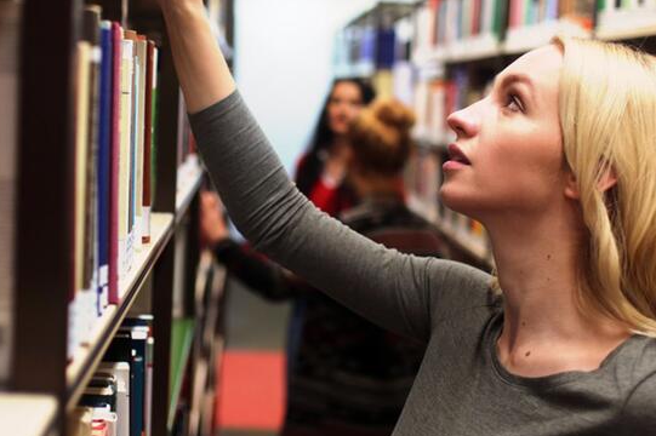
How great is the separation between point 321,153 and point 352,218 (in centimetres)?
129

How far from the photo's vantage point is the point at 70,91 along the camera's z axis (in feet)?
2.02

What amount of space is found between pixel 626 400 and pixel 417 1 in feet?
18.0

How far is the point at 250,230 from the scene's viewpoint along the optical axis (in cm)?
150

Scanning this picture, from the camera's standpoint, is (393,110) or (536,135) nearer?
(536,135)

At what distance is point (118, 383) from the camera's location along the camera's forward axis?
1156 millimetres

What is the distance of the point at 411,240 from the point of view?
109 inches

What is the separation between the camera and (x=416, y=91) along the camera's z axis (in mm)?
6283

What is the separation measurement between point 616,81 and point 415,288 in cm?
45

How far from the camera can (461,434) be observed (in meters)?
1.33

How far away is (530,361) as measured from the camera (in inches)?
52.7

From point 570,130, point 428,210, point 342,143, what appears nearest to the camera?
point 570,130

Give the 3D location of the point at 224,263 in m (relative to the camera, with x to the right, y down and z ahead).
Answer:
(-0.32, 0.14, 2.95)

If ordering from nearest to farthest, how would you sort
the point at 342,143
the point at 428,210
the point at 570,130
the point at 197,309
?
the point at 570,130 → the point at 197,309 → the point at 342,143 → the point at 428,210

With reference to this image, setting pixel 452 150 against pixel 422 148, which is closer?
pixel 452 150

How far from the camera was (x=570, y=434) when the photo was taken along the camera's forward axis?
4.02 ft

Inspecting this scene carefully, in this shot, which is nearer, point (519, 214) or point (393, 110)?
point (519, 214)

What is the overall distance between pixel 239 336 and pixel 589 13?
13.3 feet

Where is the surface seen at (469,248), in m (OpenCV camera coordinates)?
(0.62, 0.13, 4.29)

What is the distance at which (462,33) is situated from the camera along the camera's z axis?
5.16 m

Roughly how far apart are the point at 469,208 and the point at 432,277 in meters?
0.19

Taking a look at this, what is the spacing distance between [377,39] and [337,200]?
15.2ft

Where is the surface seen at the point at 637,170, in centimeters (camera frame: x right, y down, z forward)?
(41, -7, 131)
